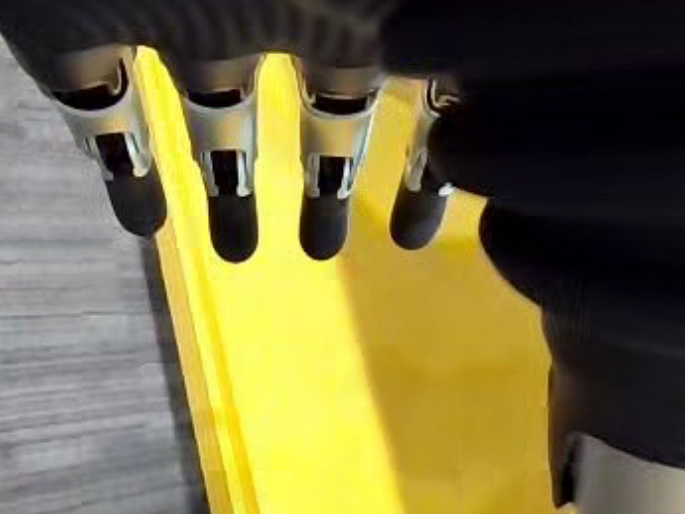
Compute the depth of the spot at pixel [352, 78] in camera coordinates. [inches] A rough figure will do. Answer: 5
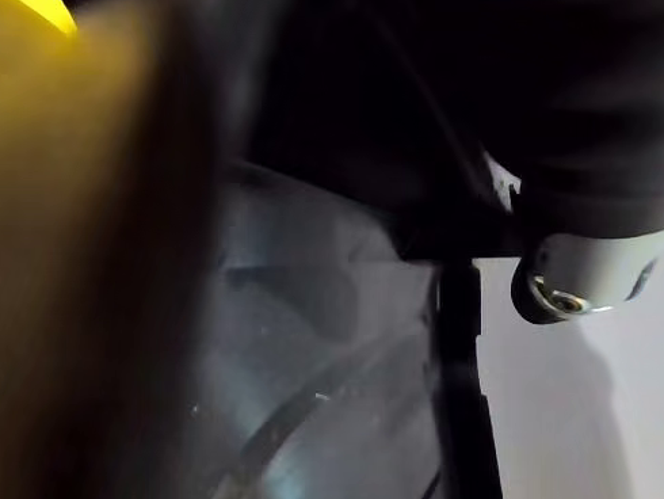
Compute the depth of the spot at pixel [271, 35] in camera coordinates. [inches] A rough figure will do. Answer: 3
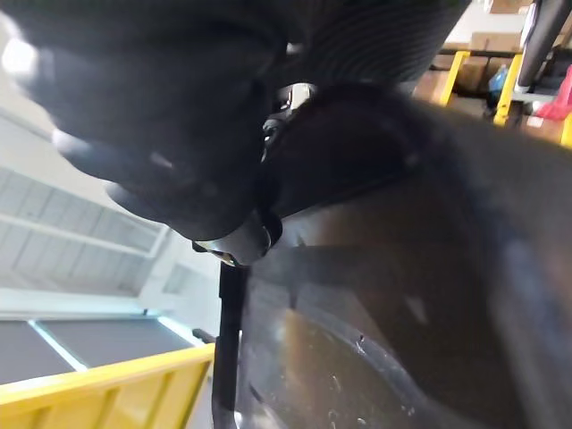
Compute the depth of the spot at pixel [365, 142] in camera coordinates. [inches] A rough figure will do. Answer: 3
